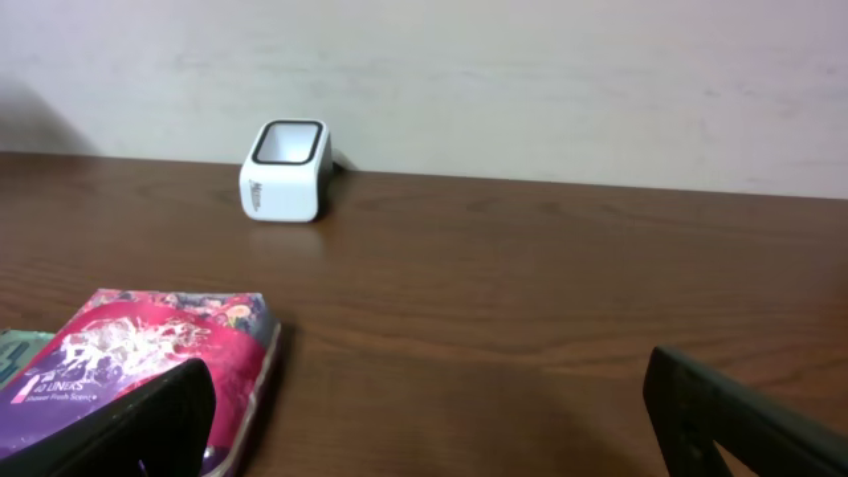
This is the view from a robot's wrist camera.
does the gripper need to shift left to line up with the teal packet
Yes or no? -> yes
